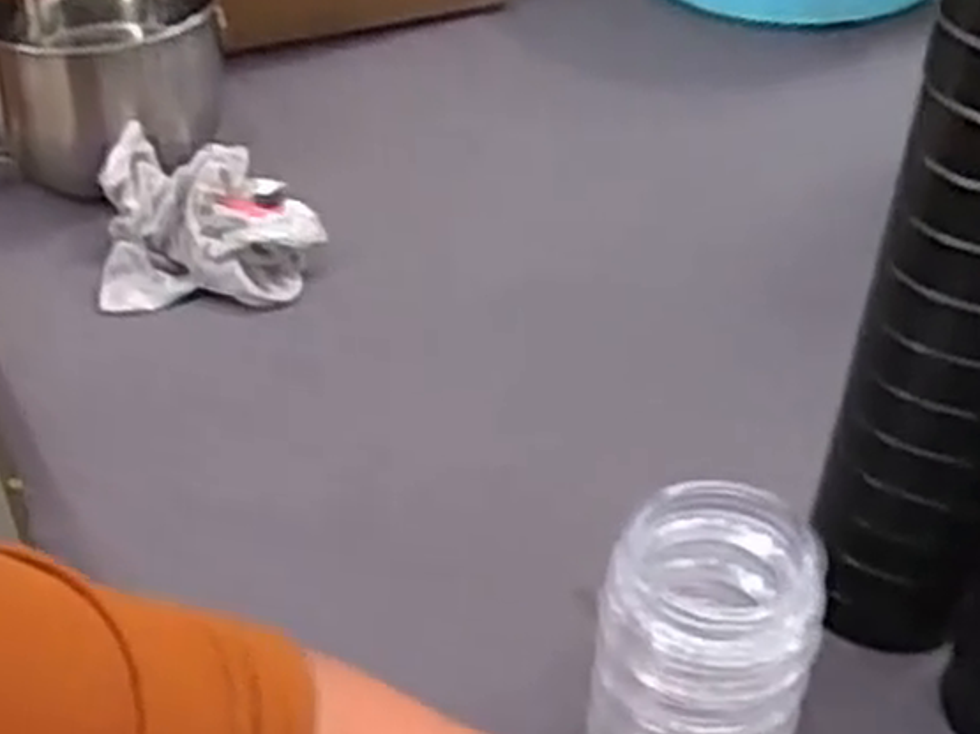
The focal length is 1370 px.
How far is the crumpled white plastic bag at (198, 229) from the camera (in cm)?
72.6
